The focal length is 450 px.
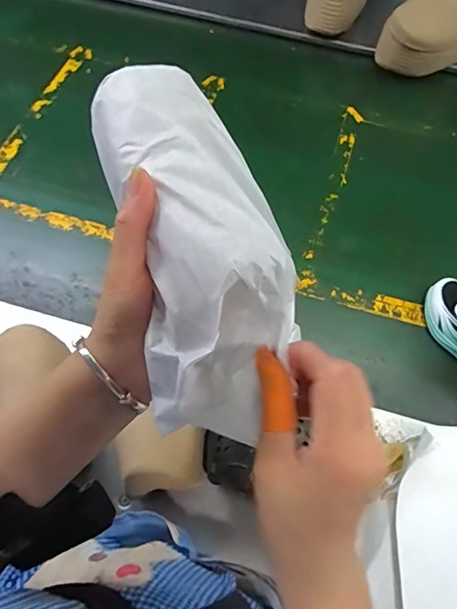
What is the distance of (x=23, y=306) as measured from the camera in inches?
28.84

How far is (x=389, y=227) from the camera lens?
77.4 centimetres

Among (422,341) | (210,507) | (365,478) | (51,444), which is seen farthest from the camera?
(422,341)

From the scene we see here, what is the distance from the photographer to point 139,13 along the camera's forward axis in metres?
1.008

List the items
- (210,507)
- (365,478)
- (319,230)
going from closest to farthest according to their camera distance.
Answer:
(365,478) < (210,507) < (319,230)

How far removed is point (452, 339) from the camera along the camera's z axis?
64.2 centimetres

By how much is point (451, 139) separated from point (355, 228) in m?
0.296

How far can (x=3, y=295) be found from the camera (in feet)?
2.416

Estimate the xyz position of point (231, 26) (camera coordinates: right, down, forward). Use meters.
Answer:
(0.009, -0.608, 0.998)

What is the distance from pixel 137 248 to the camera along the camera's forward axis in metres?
0.267

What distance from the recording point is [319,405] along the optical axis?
22.1 cm

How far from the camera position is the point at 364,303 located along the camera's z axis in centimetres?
70.6

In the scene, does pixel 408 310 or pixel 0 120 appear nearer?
pixel 408 310

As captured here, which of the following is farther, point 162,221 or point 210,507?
point 210,507

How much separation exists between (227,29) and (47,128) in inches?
17.33

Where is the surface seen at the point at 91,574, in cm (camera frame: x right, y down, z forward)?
(-10.9, 22.0, 37.2)

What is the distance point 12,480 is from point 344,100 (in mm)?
884

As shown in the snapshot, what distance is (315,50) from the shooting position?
94.8 centimetres

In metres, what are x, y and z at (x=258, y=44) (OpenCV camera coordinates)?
(0.068, -0.559, 0.975)

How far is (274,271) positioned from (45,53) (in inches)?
39.68

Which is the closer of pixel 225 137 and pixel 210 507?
pixel 225 137

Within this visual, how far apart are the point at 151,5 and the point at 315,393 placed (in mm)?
1069

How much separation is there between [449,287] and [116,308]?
562 mm
